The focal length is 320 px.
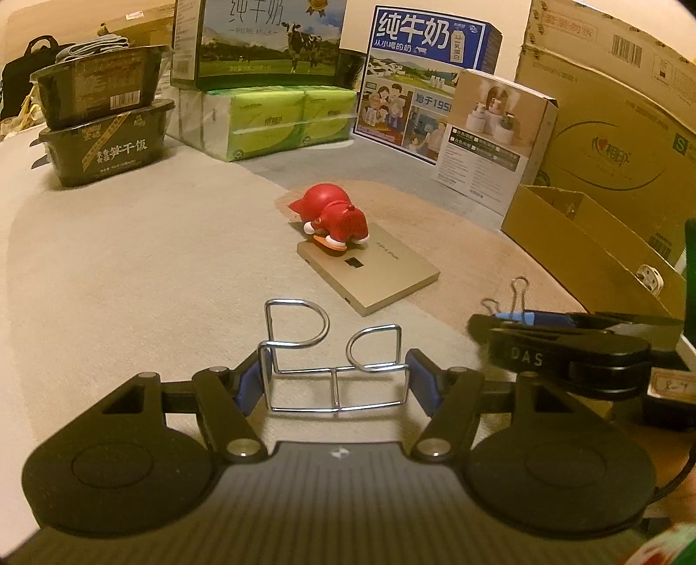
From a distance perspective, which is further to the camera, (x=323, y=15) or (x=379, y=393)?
(x=323, y=15)

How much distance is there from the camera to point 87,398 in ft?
0.425

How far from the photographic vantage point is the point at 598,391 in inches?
3.50

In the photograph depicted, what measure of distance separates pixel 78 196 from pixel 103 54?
0.583 ft

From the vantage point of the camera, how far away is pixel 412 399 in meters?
0.171

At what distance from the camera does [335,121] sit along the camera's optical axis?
1.660 feet

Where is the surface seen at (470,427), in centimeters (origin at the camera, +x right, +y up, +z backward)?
(3.2, -3.7, -6.7)

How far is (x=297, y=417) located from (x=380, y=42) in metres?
0.605

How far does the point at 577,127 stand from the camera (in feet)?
1.226

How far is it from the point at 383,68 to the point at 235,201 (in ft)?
1.318

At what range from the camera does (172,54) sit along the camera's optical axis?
37.5 centimetres

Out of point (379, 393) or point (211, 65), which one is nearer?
point (379, 393)

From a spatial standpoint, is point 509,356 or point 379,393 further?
point 379,393

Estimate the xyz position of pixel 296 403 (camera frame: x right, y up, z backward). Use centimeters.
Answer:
(-2.2, -6.8, -16.0)

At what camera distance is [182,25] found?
327 mm

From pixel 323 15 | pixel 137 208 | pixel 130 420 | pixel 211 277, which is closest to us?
pixel 130 420

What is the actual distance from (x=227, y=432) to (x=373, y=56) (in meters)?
0.631

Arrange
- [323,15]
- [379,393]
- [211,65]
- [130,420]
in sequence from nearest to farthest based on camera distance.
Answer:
1. [130,420]
2. [379,393]
3. [211,65]
4. [323,15]

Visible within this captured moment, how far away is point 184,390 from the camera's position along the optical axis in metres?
0.085

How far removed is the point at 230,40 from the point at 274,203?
26.4 cm

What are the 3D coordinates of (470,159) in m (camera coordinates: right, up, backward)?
(0.185, 0.162, -0.410)

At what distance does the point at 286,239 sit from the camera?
0.277 m

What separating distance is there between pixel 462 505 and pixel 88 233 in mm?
337
